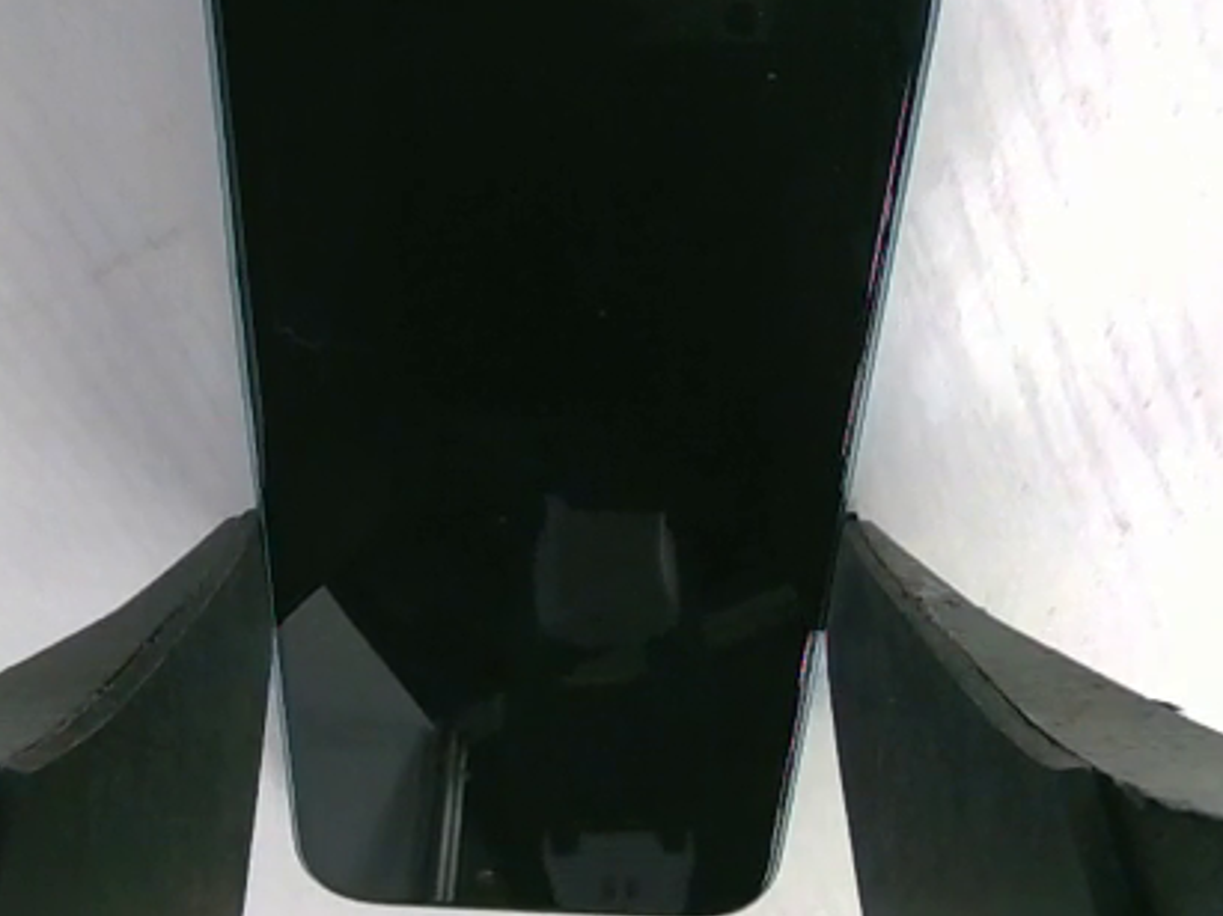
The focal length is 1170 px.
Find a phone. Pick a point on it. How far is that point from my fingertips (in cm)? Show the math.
Where the fingertips would meet: at (562, 545), depth ≈ 14.9 cm
Phone: at (572, 96), depth ≈ 11.5 cm
Ahead = object depth − fingertip depth = 11.5 − 14.9 = -3.4 cm
Right of the fingertips ≈ 0.1 cm
Down from the fingertips ≈ -4.8 cm
Distance = √(ahead² + right² + down²) = √((-3.4)² + 0.1² + (-4.8)²) = 5.9 cm
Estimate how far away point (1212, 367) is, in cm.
13.2
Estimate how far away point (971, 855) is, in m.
0.089
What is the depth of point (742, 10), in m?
0.111
